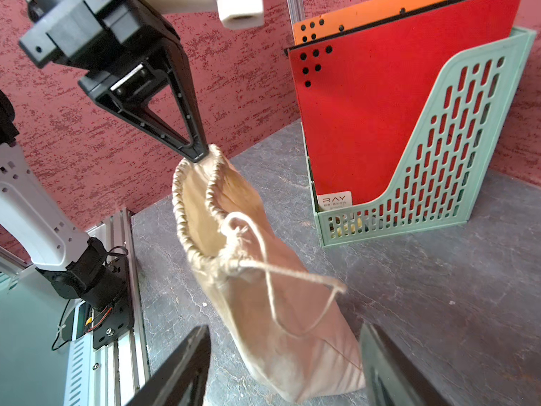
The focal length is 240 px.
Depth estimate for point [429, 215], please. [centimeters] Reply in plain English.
Relative to the camera, point [429, 215] sits at a depth of 39.5 centimeters.
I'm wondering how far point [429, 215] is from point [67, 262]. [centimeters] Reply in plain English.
As the crow flies, point [67, 262] to point [429, 215] is 59.7 centimeters.
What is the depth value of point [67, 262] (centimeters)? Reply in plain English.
Seen from the camera, point [67, 262] lies at a depth of 39.8 centimeters.
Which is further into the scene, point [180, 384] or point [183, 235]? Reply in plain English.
Looking at point [180, 384] and point [183, 235], the one further back is point [183, 235].
